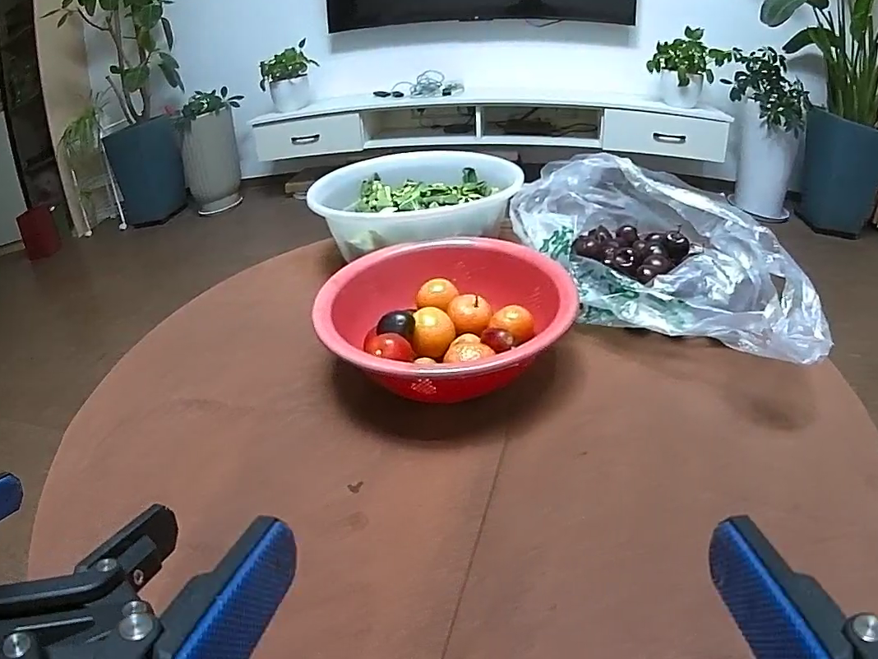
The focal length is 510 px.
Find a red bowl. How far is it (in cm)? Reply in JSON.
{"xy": [501, 271], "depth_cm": 41.3}
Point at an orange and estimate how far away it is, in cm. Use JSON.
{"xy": [432, 335], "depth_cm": 36.3}
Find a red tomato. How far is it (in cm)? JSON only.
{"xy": [391, 345], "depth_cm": 34.8}
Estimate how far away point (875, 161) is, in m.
1.827
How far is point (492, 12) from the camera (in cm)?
201.0
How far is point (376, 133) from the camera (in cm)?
220.1
